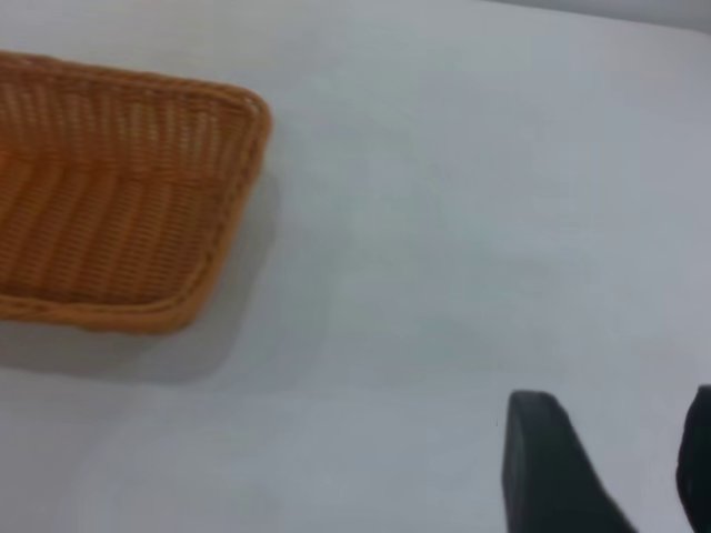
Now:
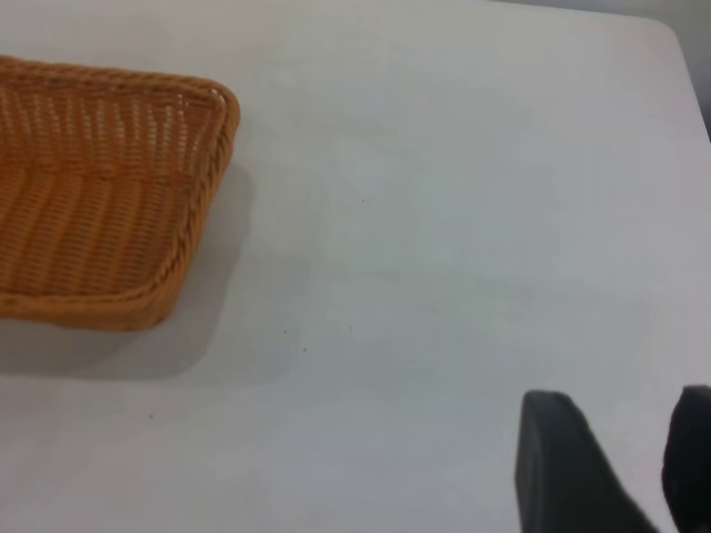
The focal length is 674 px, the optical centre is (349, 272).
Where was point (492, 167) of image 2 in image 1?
[523, 182]
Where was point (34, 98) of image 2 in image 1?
[72, 98]
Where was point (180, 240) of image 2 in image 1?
[208, 253]
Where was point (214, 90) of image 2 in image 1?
[248, 99]
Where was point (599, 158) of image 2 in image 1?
[633, 178]
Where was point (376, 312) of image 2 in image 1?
[397, 327]
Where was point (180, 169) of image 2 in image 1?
[211, 174]
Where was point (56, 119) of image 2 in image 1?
[91, 120]
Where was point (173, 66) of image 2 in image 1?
[209, 65]
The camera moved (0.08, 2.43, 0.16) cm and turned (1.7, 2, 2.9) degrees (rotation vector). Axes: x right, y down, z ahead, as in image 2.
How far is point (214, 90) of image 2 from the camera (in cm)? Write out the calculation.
Match in image 1: (248, 99)
Lens distortion: small
Corrected for the turn = (248, 99) rotated by (-1.7, -2, -2.9) degrees = (216, 125)
Disparity in y = 125 − 90 = 35 px
Pixels from centre = 125 − 272 = -147 px
Depth = (focal length × move down − pixels from centre × move ahead) ÷ disparity = (674 × 2.43 − (-147) × 0.16) ÷ 35 = (1637.82 − (-23.52)) ÷ 35 = 1661.34 ÷ 35 = 47.5 cm
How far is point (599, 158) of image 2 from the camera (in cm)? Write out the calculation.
Match in image 1: (633, 178)
Lens distortion: small
Corrected for the turn = (633, 178) rotated by (-1.7, -2, -2.9) degrees = (600, 186)
Disparity in y = 186 − 158 = 28 px
Pixels from centre = 186 − 272 = -86 px
Depth = (focal length × move down − pixels from centre × move ahead) ÷ disparity = (674 × 2.43 − (-86) × 0.16) ÷ 28 = (1637.82 − (-13.76)) ÷ 28 = 1651.58 ÷ 28 = 59.0 cm
